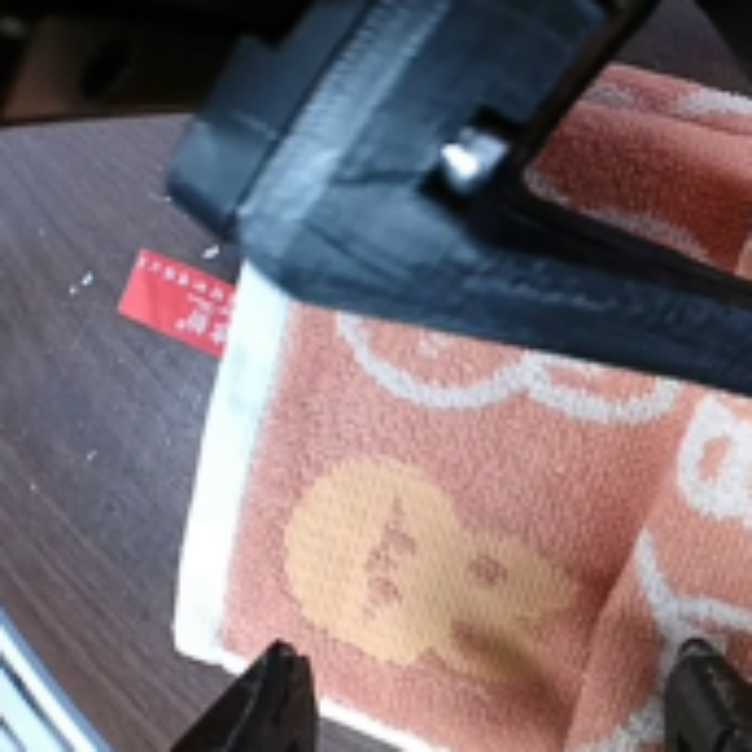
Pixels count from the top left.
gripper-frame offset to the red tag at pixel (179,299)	6.7 centimetres left / 3.6 centimetres up / 6.4 centimetres forward.
